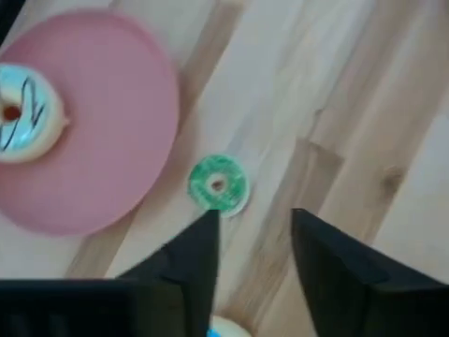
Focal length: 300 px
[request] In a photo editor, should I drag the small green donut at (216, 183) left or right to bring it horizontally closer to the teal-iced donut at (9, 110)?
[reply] Left.
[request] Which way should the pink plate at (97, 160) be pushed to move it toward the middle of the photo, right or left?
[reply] Right.
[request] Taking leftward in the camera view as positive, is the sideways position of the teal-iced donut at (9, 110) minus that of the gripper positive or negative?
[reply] Positive.
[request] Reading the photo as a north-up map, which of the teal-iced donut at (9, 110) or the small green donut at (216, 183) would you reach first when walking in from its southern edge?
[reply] The small green donut.
